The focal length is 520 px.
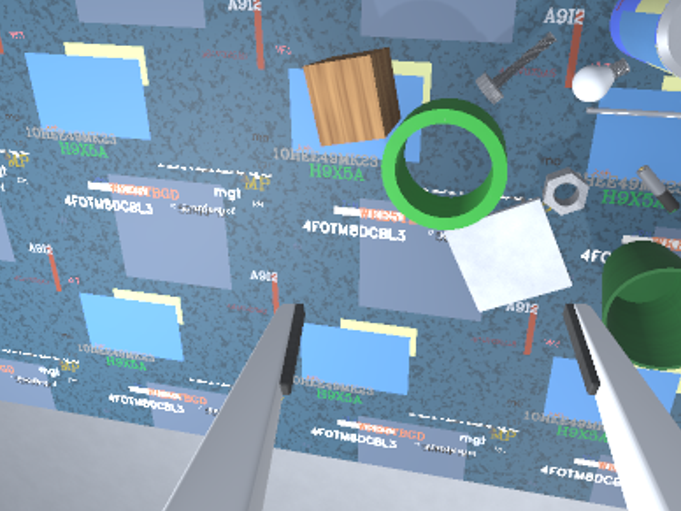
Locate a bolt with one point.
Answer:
(511, 71)

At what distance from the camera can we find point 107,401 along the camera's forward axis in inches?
27.18

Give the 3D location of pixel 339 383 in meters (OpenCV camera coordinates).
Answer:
(0.003, 0.135, 0.580)

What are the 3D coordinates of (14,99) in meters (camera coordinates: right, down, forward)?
(-0.308, -0.152, 0.531)

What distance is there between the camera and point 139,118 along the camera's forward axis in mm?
503

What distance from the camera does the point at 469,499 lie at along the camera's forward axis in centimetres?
150.3

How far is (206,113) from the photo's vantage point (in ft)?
1.579

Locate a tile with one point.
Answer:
[509,255]

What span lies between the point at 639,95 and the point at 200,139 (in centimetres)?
37.8

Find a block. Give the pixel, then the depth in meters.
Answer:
(353, 97), 0.367 meters

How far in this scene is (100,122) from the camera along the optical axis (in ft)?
1.692

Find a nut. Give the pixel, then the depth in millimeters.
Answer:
[569, 202], 413 millimeters

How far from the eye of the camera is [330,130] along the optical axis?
38.3 centimetres

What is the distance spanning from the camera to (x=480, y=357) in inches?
20.35

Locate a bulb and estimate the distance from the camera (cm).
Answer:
(597, 79), 35.3 cm

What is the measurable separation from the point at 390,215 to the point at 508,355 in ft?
0.597

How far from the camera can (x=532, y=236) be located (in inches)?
17.30

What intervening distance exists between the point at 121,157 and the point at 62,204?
97mm
